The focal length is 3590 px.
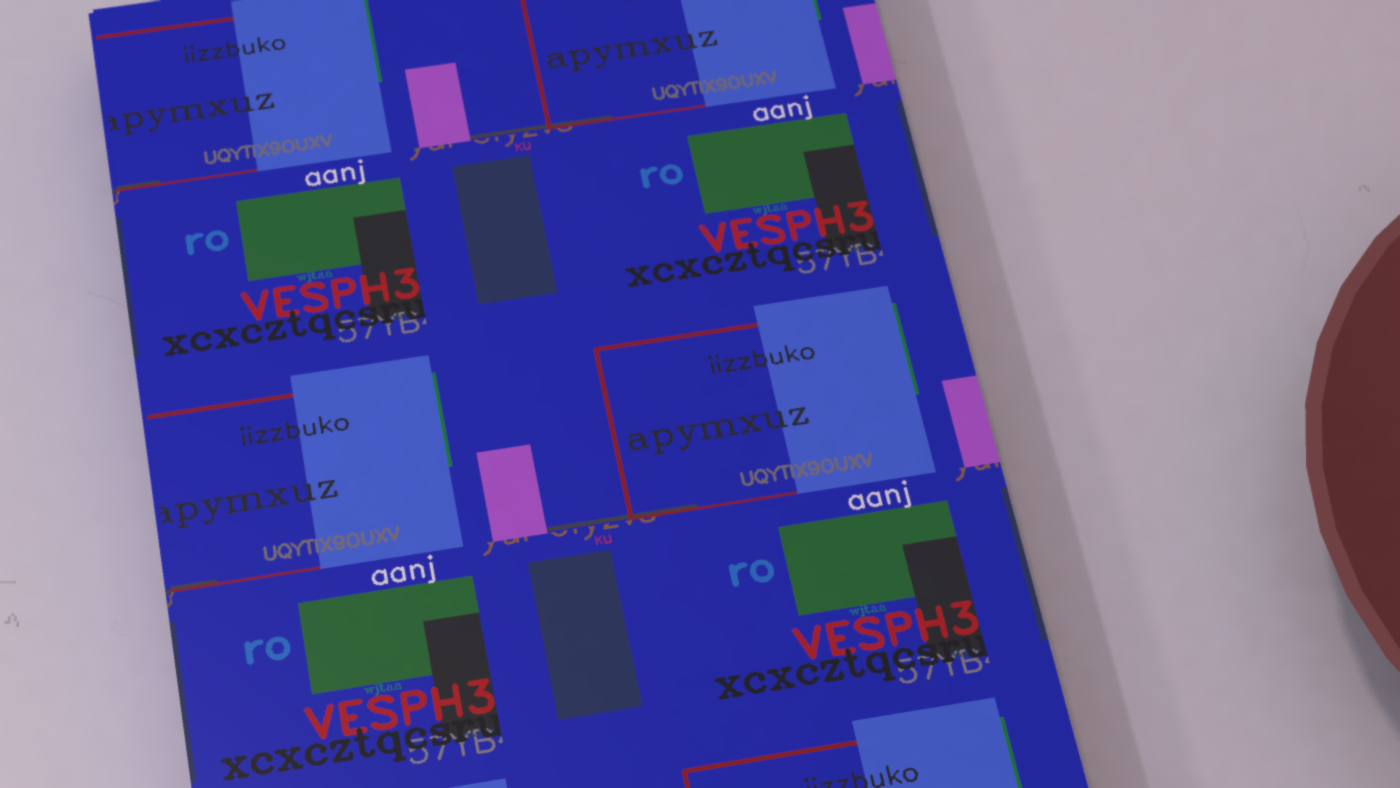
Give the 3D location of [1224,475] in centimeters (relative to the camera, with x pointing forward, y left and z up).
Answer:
(67.2, -9.8, -1.5)

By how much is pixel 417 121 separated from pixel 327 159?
1.9 cm

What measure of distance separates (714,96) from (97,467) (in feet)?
0.45

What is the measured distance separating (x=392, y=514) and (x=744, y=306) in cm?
7.8

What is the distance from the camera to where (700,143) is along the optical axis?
0.69 m

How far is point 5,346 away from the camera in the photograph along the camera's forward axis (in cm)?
67.9

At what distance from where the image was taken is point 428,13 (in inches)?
27.60

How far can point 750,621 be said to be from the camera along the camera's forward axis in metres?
0.64

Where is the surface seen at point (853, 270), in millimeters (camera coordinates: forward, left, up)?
(673, -29, 23)

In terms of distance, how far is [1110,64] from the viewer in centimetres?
72.0

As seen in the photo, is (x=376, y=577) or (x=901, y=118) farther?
(x=901, y=118)

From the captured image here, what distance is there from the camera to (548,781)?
2.027 ft

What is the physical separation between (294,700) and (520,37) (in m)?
0.15

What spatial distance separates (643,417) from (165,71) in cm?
12.0

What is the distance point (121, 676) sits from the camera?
25.38 inches

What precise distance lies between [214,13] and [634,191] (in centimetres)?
9.2

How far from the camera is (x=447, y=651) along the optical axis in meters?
0.63

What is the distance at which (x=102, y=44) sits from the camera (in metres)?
0.69

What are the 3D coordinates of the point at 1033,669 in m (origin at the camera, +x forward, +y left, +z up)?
(0.631, -0.059, -0.048)

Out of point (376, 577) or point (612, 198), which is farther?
point (612, 198)

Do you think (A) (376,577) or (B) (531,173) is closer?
(A) (376,577)
